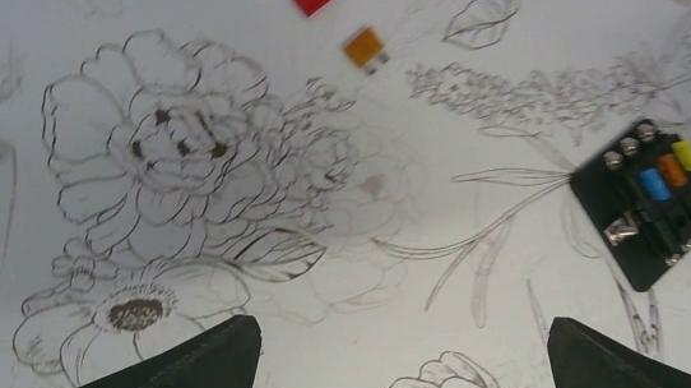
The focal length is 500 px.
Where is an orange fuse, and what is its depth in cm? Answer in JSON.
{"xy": [363, 47], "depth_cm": 25.8}
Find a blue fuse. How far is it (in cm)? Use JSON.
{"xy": [650, 178], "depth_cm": 27.8}
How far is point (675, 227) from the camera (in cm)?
29.3
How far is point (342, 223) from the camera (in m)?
0.259
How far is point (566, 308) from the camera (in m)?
0.297
